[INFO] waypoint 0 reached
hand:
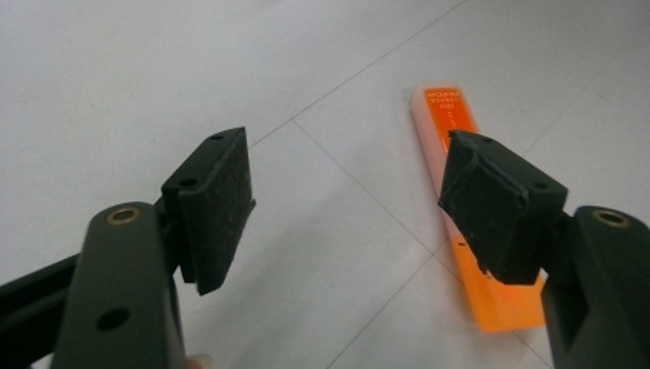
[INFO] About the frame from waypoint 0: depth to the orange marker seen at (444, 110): 15.7 cm
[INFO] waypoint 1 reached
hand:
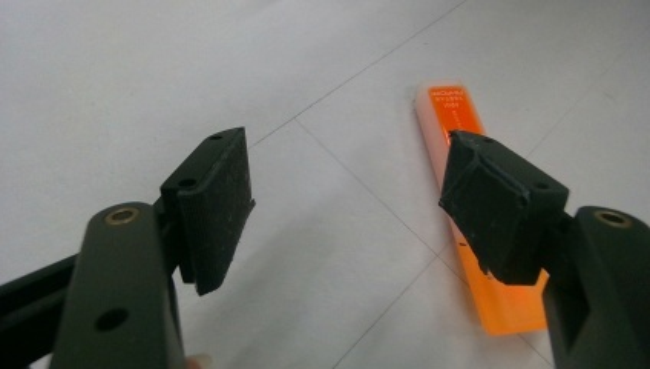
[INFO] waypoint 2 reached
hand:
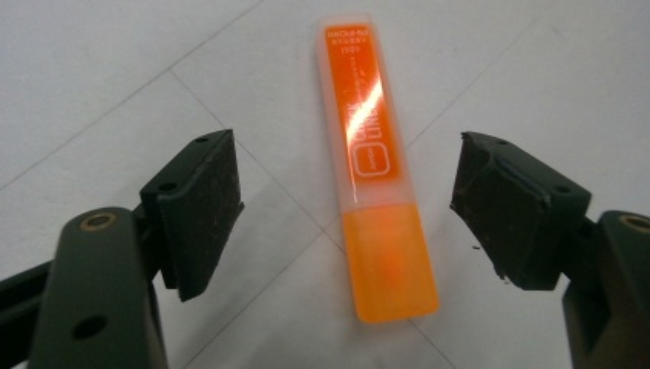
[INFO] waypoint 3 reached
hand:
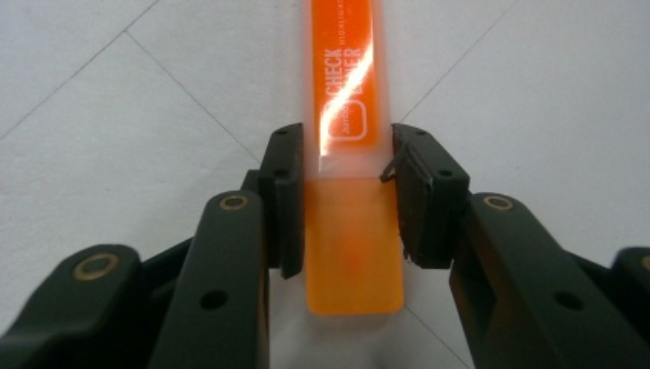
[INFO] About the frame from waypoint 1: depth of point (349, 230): 14.2 cm
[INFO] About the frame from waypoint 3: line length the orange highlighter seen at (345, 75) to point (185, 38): 6.4 cm
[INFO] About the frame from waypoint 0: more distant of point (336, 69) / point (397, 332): Point (336, 69)
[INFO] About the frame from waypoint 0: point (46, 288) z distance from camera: 6.2 cm
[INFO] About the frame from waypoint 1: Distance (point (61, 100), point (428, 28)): 20.3 cm
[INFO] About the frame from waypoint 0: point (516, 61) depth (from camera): 19.6 cm
